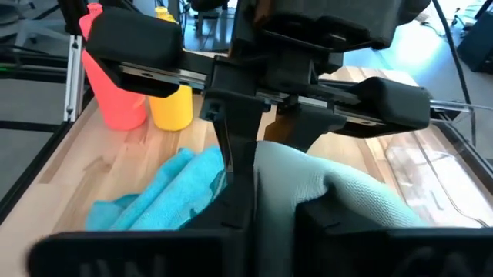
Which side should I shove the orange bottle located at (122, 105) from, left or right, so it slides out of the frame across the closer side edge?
right
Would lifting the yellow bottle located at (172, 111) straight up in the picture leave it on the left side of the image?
yes
